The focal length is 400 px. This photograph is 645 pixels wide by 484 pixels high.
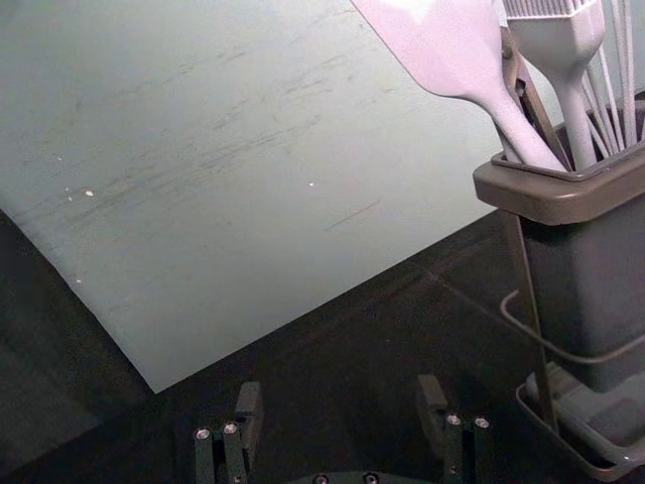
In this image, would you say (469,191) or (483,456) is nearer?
(483,456)

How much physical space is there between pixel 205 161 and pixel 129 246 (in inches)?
7.02

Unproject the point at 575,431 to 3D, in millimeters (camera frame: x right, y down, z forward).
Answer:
(188, 145, 293)

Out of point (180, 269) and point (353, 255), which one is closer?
point (180, 269)

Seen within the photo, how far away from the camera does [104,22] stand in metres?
0.527

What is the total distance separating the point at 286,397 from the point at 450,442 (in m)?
0.309

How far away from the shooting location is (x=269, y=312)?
0.735 metres

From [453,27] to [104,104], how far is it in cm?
54.2

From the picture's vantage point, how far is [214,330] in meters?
0.708

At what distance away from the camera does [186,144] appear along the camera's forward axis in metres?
0.606

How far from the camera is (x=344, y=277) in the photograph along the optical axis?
769 millimetres

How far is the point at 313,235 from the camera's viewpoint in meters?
0.721

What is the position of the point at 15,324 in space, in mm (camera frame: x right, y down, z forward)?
(-409, 117, 522)

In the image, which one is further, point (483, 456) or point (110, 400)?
point (110, 400)

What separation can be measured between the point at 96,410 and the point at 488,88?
67.5cm

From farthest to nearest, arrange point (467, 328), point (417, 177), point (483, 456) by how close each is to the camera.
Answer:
point (417, 177)
point (467, 328)
point (483, 456)

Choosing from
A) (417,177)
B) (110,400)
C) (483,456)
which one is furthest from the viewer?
(417,177)

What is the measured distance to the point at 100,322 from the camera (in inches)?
25.04

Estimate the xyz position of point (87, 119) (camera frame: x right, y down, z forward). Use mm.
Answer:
(-333, -164, 553)

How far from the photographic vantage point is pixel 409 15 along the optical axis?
6.32 inches

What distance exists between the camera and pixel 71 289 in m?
0.593

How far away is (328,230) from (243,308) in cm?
20.7

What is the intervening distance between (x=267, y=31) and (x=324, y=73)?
0.106 metres
